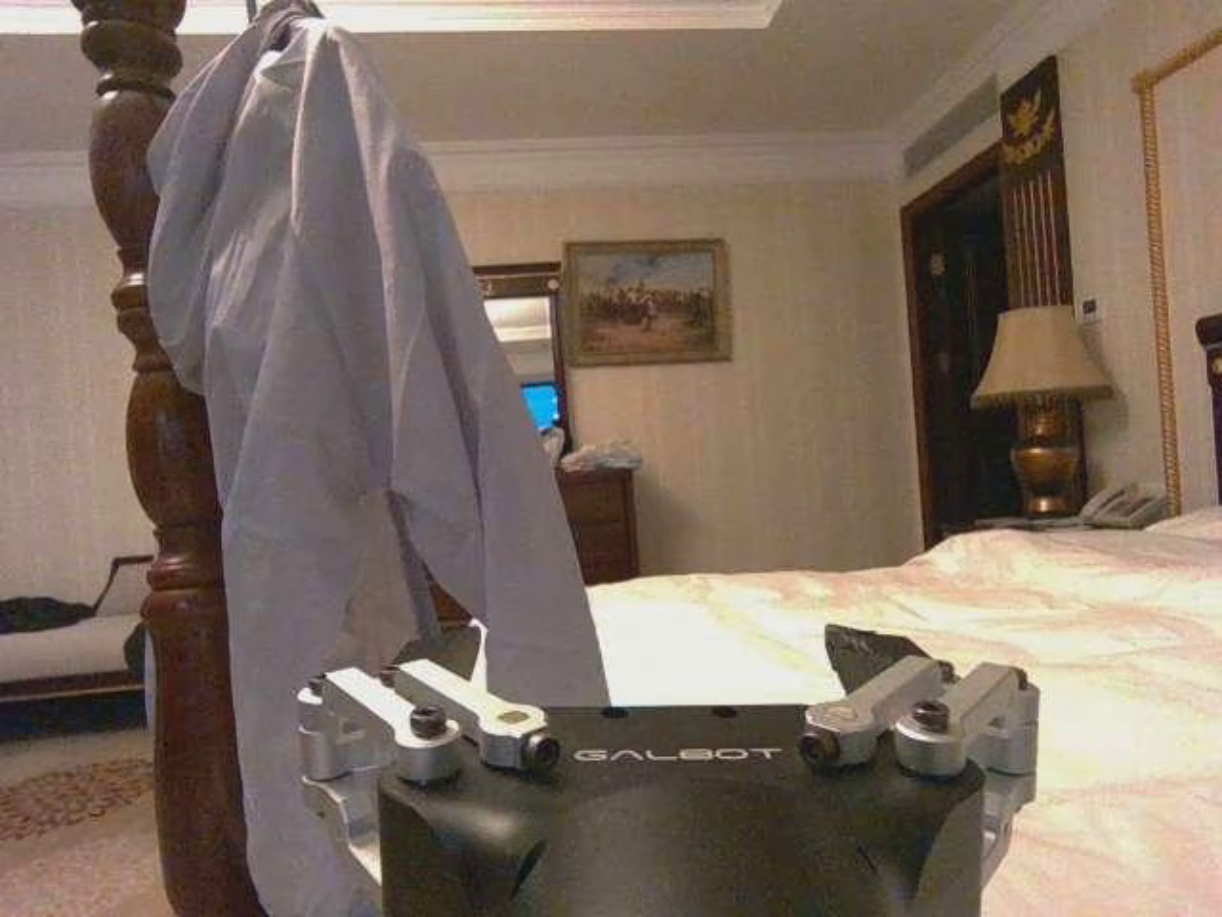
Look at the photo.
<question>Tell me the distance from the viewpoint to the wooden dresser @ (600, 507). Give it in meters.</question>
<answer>roughly 3.275 m</answer>
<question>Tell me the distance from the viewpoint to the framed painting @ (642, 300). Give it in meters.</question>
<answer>roughly 3.812 m</answer>
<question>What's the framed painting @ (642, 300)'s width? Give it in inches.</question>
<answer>roughly 33.1 in</answer>
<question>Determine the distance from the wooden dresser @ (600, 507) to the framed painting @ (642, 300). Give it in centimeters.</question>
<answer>roughly 116.6 cm</answer>
